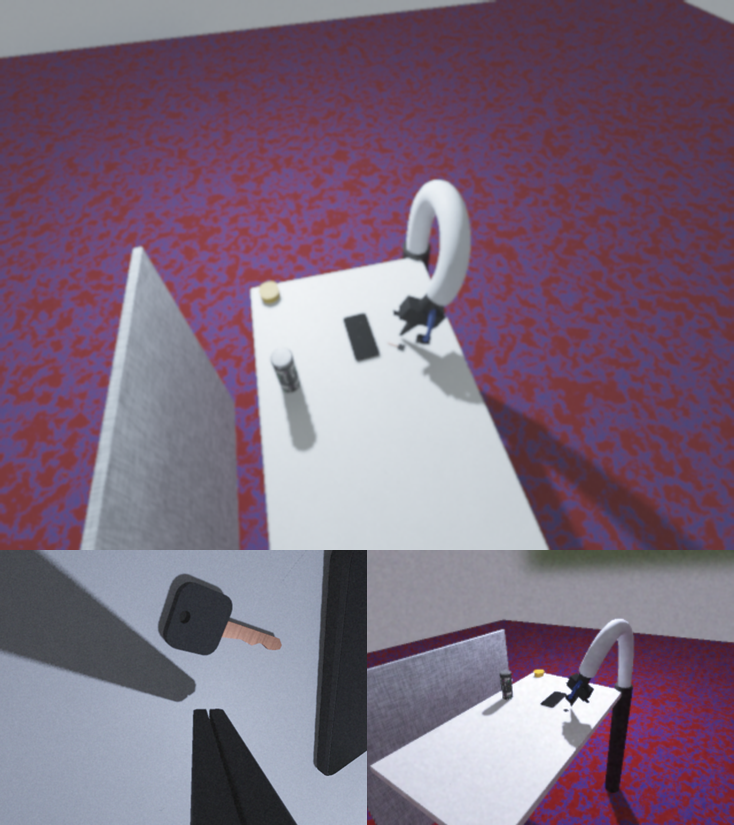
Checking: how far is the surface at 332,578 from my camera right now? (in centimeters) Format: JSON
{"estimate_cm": 10.6}
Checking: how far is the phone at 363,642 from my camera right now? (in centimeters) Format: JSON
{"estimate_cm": 12.6}
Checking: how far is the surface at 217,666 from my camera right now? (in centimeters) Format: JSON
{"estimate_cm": 10.3}
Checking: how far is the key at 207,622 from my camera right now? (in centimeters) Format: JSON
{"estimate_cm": 8.8}
